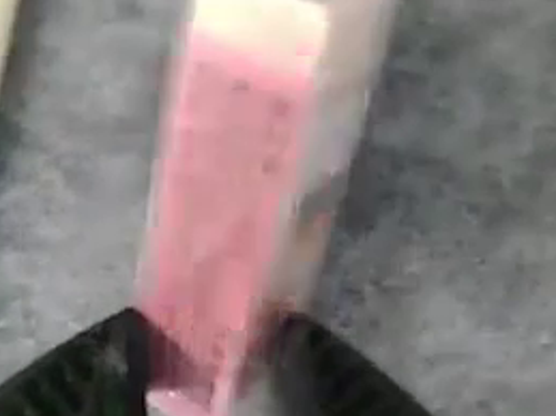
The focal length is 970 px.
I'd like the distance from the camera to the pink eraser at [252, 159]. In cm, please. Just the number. 10.5
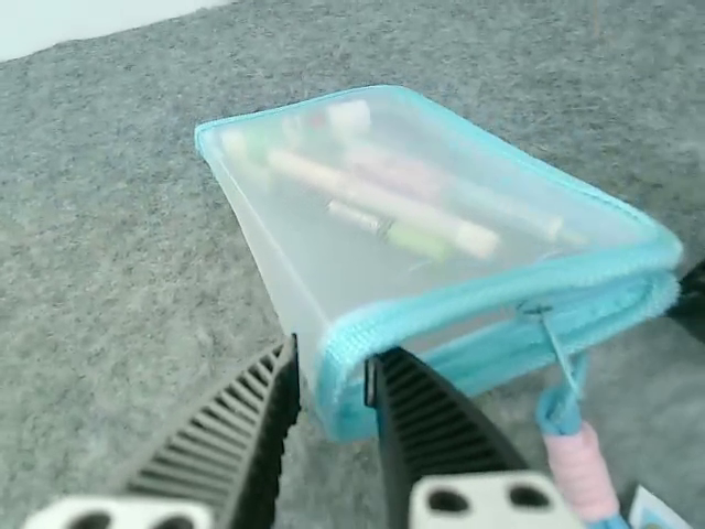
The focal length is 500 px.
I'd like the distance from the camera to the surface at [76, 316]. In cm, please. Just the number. 22.8
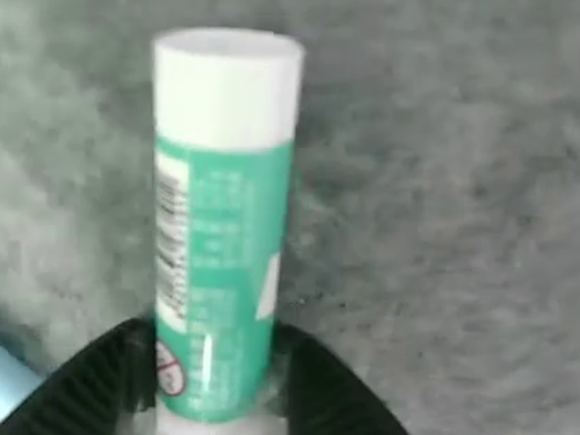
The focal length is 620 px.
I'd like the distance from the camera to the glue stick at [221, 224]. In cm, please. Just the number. 9.4
